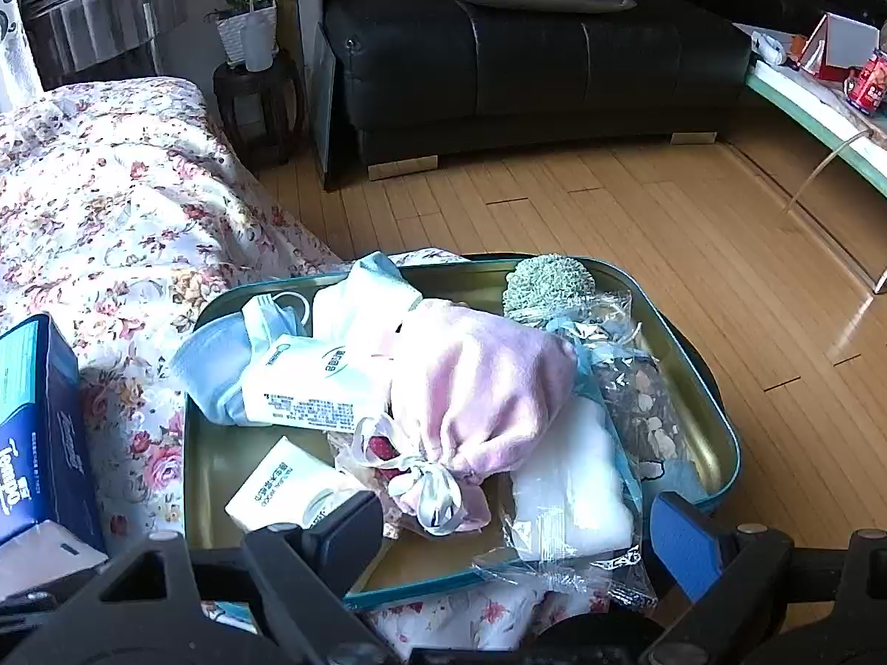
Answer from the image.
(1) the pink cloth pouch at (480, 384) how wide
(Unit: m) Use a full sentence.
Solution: From the image, the width of the pink cloth pouch at (480, 384) is estimated at 0.07 meters.
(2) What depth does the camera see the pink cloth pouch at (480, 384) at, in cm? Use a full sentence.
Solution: The camera sees the pink cloth pouch at (480, 384) at a depth of 23 centimeters.
